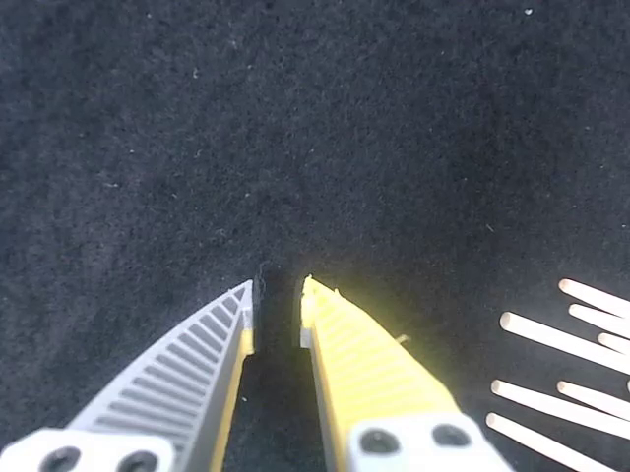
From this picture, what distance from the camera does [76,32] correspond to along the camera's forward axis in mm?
120

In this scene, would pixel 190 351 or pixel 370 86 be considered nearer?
pixel 190 351

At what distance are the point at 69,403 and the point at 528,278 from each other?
14.3 centimetres

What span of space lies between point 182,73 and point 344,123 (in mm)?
47

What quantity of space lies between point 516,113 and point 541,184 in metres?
0.024

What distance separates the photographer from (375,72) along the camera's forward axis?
131 mm

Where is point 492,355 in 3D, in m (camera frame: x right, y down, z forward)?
(0.060, 0.040, 0.143)

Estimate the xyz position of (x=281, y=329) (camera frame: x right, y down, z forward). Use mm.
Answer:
(-7, 29, 132)

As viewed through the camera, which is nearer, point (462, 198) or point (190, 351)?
point (190, 351)

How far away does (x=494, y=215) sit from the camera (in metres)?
0.140

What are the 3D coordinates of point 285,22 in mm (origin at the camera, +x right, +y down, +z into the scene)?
(-5, -59, 127)

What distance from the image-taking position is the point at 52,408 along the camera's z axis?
4.98 inches

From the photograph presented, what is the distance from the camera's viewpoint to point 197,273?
12.9cm

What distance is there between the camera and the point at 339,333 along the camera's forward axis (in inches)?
4.05

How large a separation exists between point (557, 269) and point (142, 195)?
130 millimetres

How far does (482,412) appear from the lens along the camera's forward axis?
0.144 meters

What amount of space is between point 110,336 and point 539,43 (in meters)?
0.154

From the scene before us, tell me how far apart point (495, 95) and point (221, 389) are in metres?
0.114

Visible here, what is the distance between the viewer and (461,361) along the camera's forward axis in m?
0.142

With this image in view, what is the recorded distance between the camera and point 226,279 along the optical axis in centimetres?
13.0
